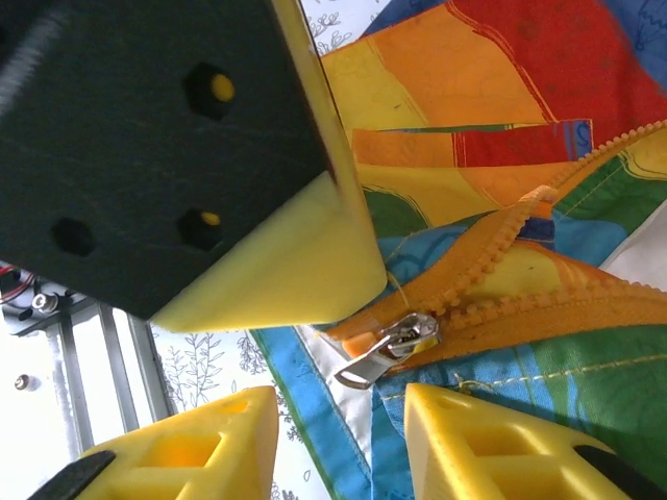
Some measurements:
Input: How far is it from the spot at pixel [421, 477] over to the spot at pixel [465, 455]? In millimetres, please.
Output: roughly 22 mm
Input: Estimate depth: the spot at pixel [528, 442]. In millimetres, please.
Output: It's 67 mm away.
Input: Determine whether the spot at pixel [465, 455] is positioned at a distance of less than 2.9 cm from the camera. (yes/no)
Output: no
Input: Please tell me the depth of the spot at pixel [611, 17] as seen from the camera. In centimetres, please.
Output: Close to 22.6 cm.
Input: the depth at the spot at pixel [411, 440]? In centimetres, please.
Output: I'd say 8.7 cm.
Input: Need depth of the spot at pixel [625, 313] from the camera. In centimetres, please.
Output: 7.9 cm, roughly.
